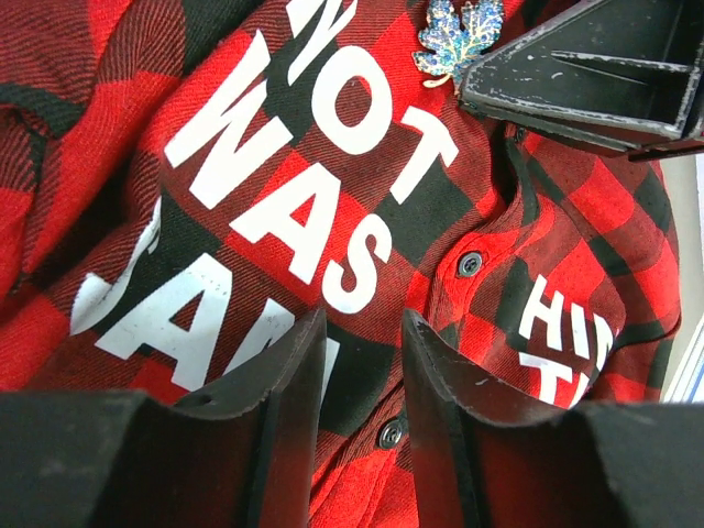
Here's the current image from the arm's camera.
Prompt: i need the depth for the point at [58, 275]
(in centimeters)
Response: Maybe 9 cm.

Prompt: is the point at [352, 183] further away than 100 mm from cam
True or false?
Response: True.

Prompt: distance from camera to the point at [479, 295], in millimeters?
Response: Maybe 201 mm.

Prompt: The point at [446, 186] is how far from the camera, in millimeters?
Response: I'd say 183 mm.

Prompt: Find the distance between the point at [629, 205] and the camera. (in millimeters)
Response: Somewhere near 258 mm.

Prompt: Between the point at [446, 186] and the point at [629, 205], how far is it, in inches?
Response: About 6 in, straight-line.

